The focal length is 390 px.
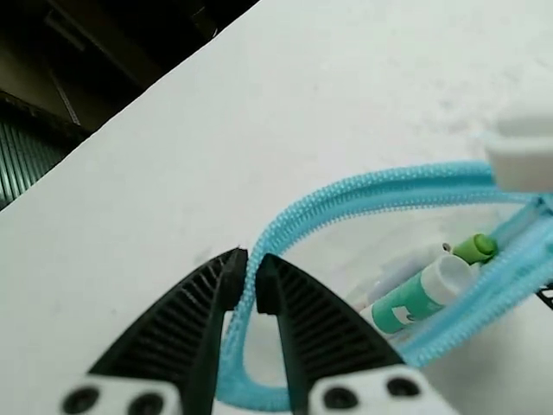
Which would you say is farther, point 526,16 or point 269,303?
point 526,16

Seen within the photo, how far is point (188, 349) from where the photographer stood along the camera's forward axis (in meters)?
0.088

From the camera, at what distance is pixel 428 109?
12.86 inches

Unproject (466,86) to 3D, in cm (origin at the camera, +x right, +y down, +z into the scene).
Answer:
(15.5, -9.7, 32.0)

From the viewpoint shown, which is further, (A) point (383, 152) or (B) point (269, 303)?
(A) point (383, 152)

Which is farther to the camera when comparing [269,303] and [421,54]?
[421,54]

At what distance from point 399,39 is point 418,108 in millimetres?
74

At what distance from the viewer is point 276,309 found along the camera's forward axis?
11.6 centimetres

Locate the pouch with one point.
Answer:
(372,185)

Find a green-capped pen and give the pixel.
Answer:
(473, 247)

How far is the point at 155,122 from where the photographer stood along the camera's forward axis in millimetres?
435

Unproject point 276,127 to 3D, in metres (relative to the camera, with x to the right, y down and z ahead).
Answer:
(-0.001, -0.076, 0.376)

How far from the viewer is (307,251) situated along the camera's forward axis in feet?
1.083

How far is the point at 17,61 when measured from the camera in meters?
1.371

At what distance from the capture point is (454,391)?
0.869 feet

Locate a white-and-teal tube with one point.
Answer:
[414, 298]

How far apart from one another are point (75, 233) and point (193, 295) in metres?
0.380

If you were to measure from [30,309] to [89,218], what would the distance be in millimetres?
116

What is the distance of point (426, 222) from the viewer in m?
0.301

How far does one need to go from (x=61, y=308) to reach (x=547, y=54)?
50.1 centimetres
